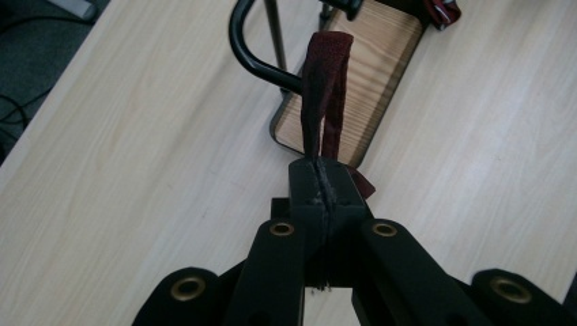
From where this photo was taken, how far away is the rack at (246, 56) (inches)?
The camera is 5.5in from the rack at (246, 56).
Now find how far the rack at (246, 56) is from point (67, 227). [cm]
About 32.8cm apart.
